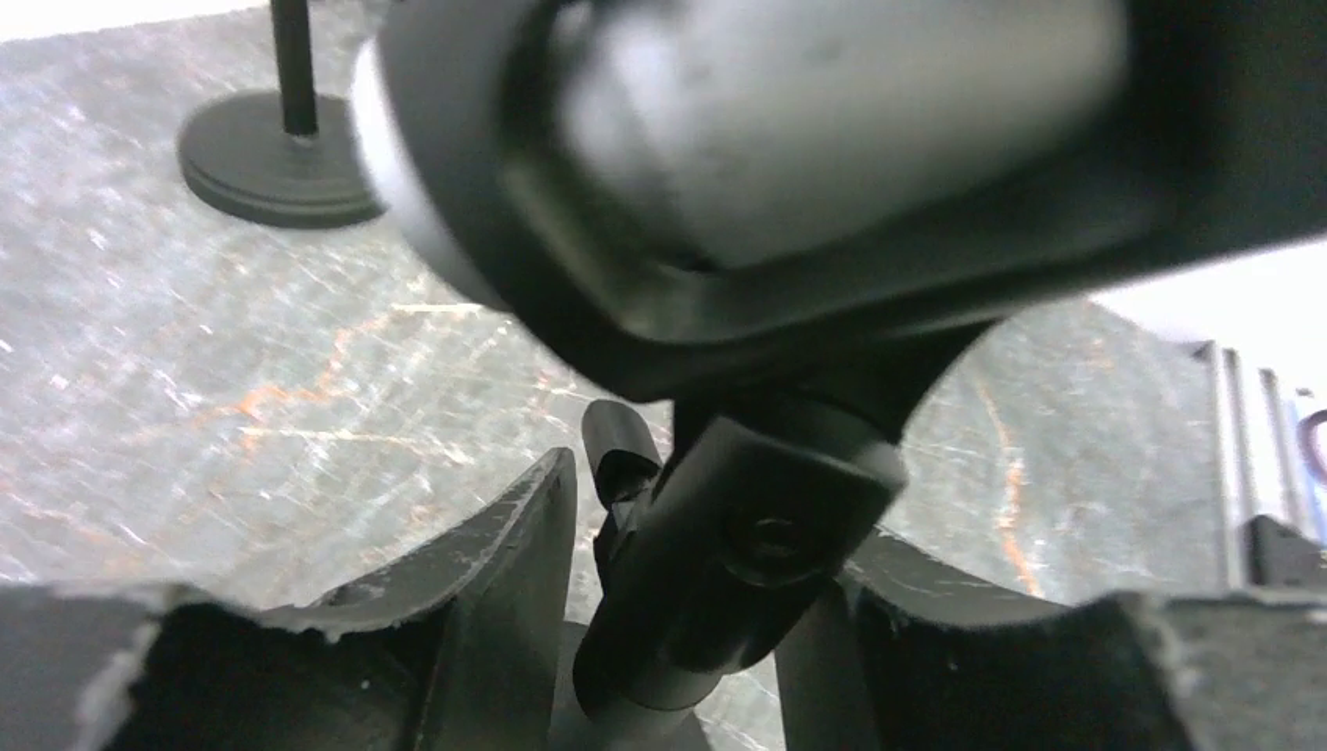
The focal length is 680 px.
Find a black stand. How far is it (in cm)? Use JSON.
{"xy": [279, 176], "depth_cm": 32.9}
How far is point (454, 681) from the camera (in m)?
0.066
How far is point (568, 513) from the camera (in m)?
0.136
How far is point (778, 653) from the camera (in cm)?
11.8
